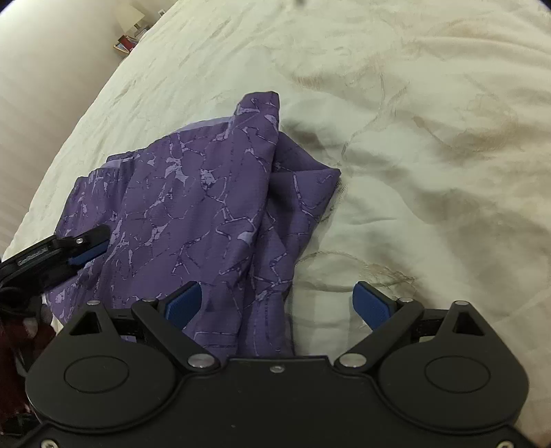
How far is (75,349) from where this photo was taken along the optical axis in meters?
0.050

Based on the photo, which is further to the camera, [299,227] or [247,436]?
[299,227]

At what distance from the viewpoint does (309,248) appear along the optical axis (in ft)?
0.599

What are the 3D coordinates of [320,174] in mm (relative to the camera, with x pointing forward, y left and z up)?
(172, -28, 38)

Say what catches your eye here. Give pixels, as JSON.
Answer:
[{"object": "cream bedspread", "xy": [413, 155]}]

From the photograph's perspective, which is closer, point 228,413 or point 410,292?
point 228,413

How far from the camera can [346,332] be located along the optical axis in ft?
0.490

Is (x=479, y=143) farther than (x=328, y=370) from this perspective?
Yes

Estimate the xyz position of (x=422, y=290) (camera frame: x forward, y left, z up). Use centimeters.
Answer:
(13.2, -8.4, -3.6)

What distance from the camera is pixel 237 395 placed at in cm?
4.7

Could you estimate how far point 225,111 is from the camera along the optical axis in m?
0.285

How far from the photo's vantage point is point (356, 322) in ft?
0.487

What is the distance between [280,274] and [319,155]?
104 millimetres

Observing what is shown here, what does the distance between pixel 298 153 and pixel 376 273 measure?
0.095m

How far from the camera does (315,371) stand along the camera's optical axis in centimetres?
5.5

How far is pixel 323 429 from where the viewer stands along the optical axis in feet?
0.126

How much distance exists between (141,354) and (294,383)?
41 mm
